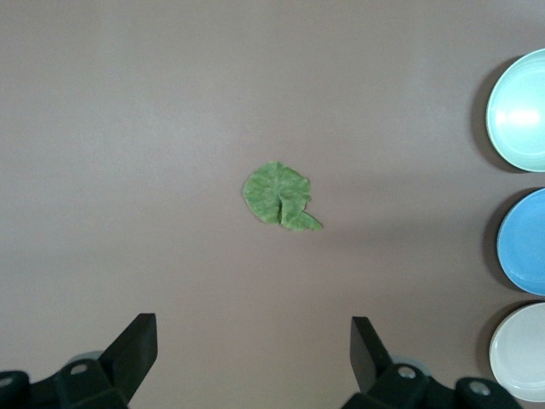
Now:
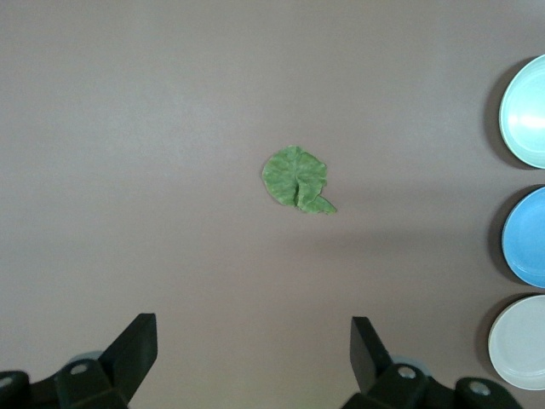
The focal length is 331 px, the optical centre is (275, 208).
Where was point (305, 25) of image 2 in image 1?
[278, 37]
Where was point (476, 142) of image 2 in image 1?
[464, 147]
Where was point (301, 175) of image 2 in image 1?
[283, 191]
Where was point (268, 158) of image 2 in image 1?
[249, 176]
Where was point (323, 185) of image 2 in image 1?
[307, 200]
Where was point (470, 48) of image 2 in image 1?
[452, 51]
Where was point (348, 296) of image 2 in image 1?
[340, 313]
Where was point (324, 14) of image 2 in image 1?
[298, 24]
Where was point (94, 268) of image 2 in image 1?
[77, 297]
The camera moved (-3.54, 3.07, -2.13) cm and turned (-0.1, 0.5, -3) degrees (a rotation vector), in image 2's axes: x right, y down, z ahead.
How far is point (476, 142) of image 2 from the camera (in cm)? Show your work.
In image 1: (464, 147)
Lens distortion: small
Corrected for the turn = (464, 147) rotated by (0.1, -0.5, 3) degrees = (463, 157)
Parallax in y = 157 − 142 = 15 px
Pixels from centre = 157 − 208 = -51 px
Depth = (focal length × move down − pixels from centre × move ahead) ÷ parallax = (331 × 3.07 − (-51) × (-2.13)) ÷ 15 = (1016.17 − 108.63) ÷ 15 = 907.54 ÷ 15 = 60.5 cm
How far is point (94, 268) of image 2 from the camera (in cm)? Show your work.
In image 1: (77, 297)
Lens distortion: small
Corrected for the turn = (77, 297) rotated by (0.1, -0.5, 3) degrees = (69, 286)
Parallax in x = 69 − 94 = -25 px
Pixels from centre = 69 − 275 = -206 px
Depth = (focal length × move right − pixels from centre × move ahead) ÷ parallax = (331 × (-3.54) − (-206) × (-2.13)) ÷ (-25) = (-1171.74 − 438.78) ÷ (-25) = -1610.52 ÷ (-25) = 64.4 cm
